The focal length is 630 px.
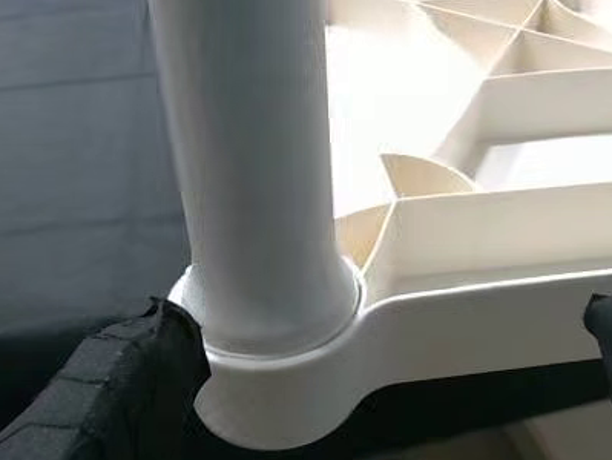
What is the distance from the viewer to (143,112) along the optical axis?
0.395 metres

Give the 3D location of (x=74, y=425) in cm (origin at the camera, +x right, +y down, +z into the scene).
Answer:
(-2.4, 2.1, 6.7)

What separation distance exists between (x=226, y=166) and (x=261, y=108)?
0.056 feet

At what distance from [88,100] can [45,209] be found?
139 mm

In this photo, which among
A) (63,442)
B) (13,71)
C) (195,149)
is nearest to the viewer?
(63,442)

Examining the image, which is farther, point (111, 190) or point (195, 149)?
point (111, 190)

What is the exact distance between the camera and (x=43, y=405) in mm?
71

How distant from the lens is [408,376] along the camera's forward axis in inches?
7.64

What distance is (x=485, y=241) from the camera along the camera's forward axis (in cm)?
19.3

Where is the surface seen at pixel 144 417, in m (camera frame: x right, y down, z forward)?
(-0.020, 0.024, 0.080)

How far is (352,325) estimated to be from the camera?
181mm

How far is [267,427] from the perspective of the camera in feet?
0.611

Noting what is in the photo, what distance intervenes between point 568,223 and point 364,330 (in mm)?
71

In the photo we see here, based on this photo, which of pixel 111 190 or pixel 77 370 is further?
pixel 111 190

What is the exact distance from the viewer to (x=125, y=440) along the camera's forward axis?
2.91 inches

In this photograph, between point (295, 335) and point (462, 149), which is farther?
point (462, 149)

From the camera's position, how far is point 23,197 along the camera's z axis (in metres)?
0.306

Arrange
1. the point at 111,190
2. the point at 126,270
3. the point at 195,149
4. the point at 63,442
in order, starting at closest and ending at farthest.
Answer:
the point at 63,442 → the point at 195,149 → the point at 126,270 → the point at 111,190

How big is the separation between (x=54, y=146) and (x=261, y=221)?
23.0 centimetres

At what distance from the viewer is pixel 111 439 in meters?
0.070

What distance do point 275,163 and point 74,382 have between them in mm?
90

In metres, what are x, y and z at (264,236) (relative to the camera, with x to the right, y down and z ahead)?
(-0.010, 0.002, 0.165)

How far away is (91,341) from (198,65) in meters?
0.079
